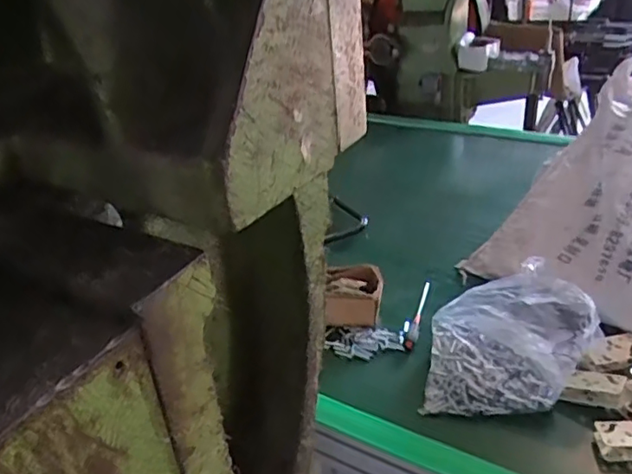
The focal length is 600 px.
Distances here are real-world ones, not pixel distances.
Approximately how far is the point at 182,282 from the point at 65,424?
4.2 cm

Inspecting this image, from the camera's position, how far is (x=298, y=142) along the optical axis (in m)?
0.180

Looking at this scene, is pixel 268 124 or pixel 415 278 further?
pixel 415 278

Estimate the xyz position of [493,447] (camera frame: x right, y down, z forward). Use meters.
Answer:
(0.239, 0.284, 0.806)

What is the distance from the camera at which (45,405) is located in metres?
0.123

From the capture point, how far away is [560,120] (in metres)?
2.503

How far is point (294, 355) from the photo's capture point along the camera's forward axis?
0.228 m

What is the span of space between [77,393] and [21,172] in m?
0.107

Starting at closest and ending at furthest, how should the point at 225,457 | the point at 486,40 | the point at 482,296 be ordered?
the point at 225,457 < the point at 482,296 < the point at 486,40

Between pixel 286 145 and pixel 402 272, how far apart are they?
0.928 meters

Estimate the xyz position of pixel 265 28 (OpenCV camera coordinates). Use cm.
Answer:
(-1.3, -5.5, 15.7)

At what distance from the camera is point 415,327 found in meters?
0.924

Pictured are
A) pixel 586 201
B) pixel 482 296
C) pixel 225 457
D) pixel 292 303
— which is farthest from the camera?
pixel 586 201

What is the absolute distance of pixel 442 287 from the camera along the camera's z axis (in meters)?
1.030

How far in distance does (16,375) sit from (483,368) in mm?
743

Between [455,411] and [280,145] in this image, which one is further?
[455,411]

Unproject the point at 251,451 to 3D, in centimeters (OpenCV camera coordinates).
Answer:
(-2.6, 8.7, 24.2)

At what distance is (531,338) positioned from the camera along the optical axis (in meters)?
0.813

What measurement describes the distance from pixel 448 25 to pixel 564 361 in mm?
1433

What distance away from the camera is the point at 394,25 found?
7.027 ft

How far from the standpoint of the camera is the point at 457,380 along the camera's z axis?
789 mm

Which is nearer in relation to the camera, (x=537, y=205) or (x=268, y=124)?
(x=268, y=124)

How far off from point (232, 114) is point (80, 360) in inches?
2.73
